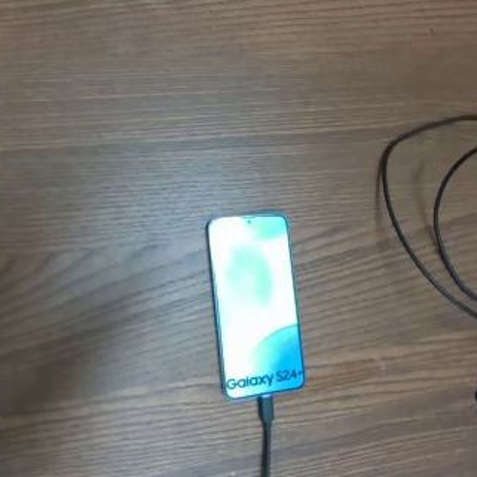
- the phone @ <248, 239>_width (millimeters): 74
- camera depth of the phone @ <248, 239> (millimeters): 436
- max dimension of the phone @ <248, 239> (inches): 6
